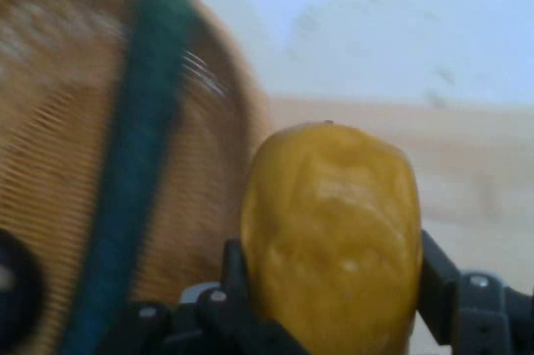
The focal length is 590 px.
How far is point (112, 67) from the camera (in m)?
0.411
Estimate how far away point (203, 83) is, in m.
0.364
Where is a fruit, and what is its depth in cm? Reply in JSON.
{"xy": [331, 216], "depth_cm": 15.2}
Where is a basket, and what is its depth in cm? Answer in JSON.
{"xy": [9, 90], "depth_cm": 42.5}
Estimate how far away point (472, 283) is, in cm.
13.7
